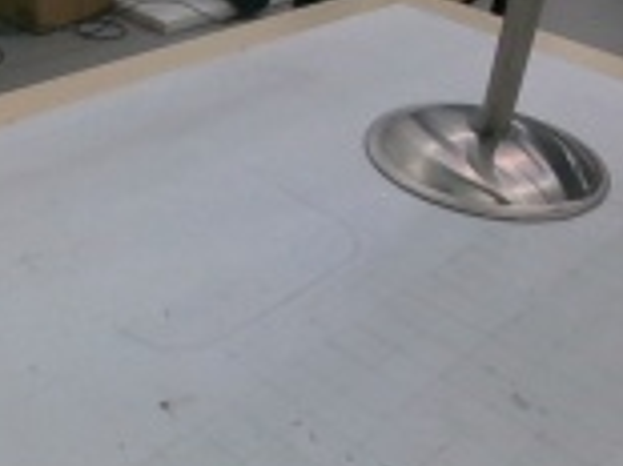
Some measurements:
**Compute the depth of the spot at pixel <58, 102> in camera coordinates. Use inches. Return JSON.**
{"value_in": 21.6}

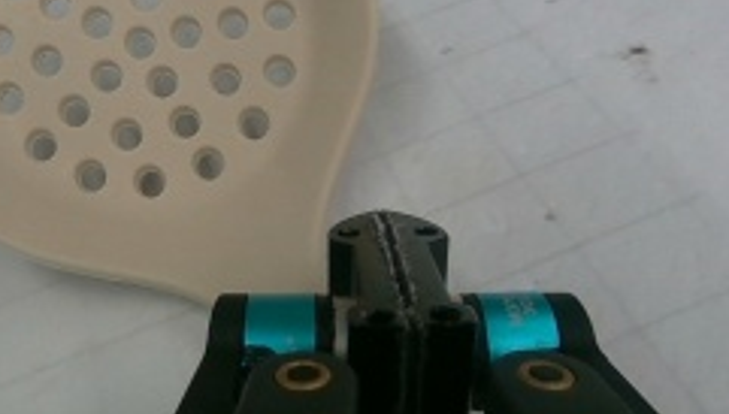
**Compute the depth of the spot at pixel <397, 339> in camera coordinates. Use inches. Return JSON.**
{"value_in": 2.9}

